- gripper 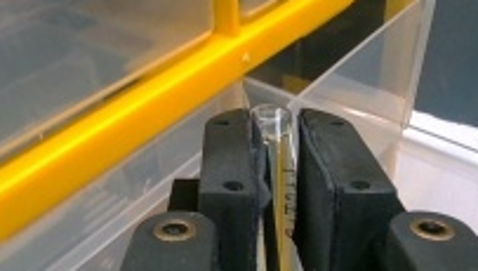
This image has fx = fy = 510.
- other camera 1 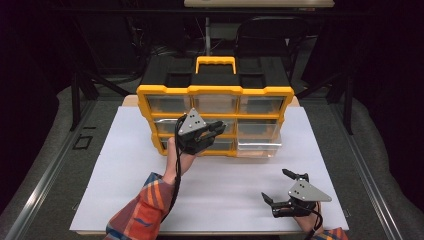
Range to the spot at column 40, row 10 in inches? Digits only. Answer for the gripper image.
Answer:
4.2
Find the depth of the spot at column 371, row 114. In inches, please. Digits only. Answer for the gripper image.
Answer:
8.3
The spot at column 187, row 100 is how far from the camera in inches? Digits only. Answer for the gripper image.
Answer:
5.5
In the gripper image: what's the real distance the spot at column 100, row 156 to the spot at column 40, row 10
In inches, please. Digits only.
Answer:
1.4
